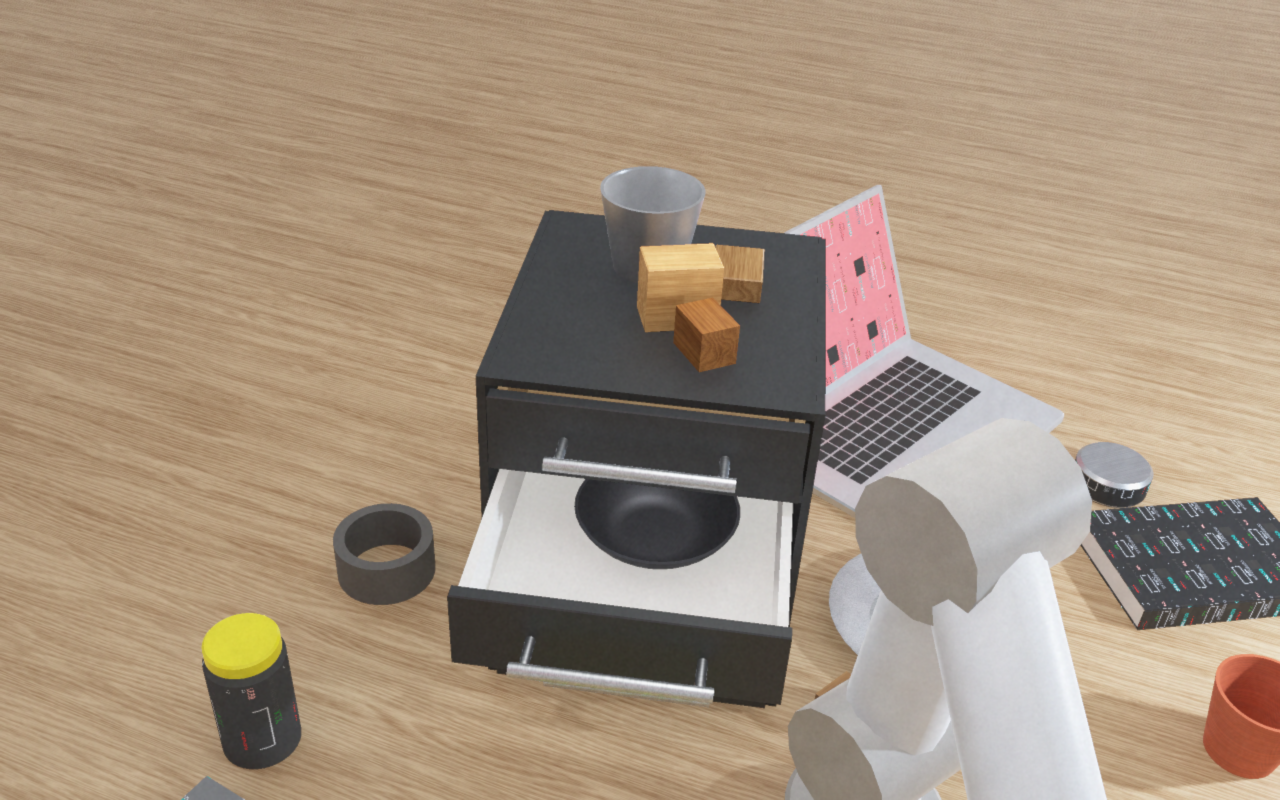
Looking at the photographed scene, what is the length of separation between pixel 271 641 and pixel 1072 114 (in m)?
1.904

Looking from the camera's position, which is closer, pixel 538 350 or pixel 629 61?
pixel 538 350

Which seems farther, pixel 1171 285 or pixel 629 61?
pixel 629 61

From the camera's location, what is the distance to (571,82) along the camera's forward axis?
2.326 m

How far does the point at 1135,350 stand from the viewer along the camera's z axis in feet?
5.353

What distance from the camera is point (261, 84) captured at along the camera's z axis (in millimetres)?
2248

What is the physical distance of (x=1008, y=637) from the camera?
709mm

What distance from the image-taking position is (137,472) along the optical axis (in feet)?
4.373

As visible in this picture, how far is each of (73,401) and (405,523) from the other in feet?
1.622

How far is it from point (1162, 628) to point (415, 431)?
84.2 centimetres

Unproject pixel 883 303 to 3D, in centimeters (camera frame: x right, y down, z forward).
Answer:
(31.7, -12.6, 156.1)

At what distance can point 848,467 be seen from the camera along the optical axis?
1.376m

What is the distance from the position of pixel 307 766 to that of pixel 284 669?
104mm

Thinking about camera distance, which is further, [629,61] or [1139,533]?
[629,61]

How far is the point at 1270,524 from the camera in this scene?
130.6 cm

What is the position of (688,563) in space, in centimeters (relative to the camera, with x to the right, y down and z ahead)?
(3.9, 13.1, 96.2)

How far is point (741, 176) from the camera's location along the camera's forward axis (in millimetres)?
2019
